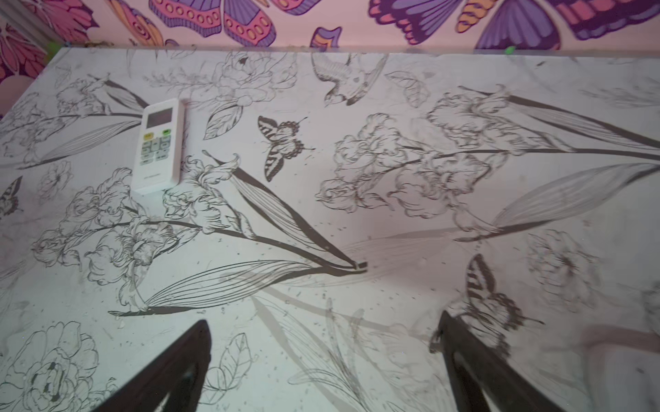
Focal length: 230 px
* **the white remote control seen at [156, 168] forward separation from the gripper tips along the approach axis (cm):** 21.6
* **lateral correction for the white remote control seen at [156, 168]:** left
